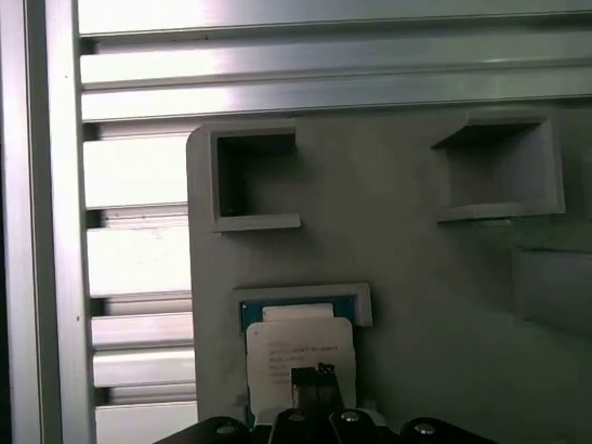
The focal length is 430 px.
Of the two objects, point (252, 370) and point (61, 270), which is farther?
point (61, 270)

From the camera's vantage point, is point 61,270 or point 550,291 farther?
point 61,270

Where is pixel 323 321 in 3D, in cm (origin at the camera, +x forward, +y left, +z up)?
(17.3, -1.1, -4.0)

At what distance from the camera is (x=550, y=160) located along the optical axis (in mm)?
153

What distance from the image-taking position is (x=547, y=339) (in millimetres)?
191

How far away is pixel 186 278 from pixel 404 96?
0.425ft

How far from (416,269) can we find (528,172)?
5.9cm

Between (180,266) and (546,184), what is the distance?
0.15 meters

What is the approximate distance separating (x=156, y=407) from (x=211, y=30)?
173 mm

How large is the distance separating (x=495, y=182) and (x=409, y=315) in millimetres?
70

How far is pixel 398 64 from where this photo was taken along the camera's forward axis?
0.20 m

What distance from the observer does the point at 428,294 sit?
0.19 metres

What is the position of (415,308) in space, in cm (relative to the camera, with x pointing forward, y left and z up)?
(18.9, -5.2, -3.8)

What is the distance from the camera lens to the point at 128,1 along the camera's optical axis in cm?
19.5

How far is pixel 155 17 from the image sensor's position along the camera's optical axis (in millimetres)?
195

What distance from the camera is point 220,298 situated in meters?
0.19

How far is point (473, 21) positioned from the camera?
0.20 metres

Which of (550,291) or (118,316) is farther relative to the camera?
(118,316)

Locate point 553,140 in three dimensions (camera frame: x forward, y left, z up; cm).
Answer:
(15.2, -9.1, 2.9)

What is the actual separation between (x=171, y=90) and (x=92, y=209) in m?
0.07

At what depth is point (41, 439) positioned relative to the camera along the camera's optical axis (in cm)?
18.9
